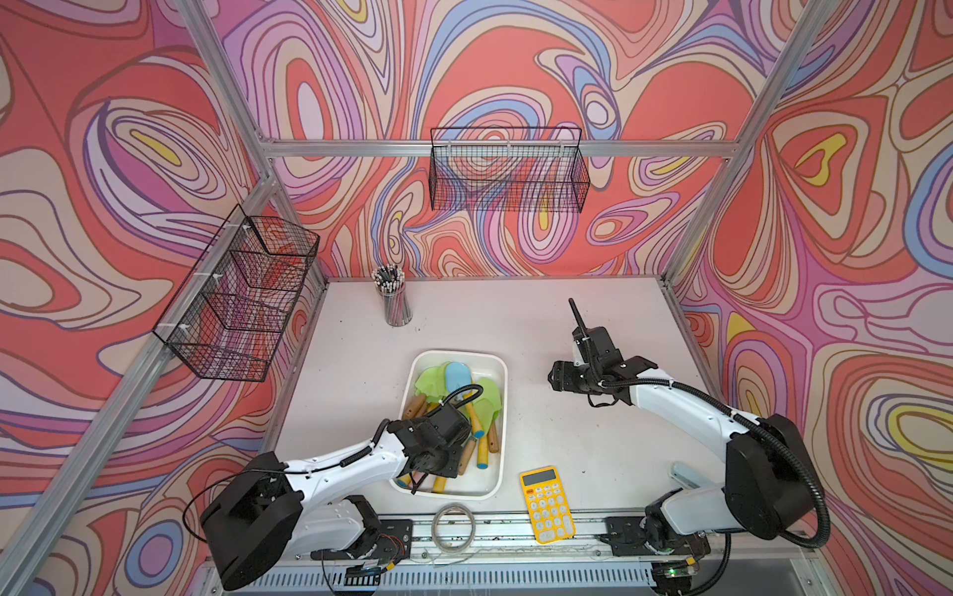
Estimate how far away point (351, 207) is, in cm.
105.7
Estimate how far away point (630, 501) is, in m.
0.796
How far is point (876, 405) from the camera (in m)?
0.610
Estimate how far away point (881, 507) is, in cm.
60.6
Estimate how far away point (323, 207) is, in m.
1.052
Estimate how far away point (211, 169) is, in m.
0.763
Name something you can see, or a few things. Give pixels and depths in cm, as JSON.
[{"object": "metal pen cup", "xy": [389, 279], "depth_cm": 97.3}, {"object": "yellow calculator", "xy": [551, 518], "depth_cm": 76.6}, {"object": "coiled grey cable", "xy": [436, 513], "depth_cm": 76.7}]
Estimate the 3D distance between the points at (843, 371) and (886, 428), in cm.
10.8
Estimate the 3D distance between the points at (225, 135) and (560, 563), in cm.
115.7
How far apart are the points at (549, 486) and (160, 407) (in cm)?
76.4
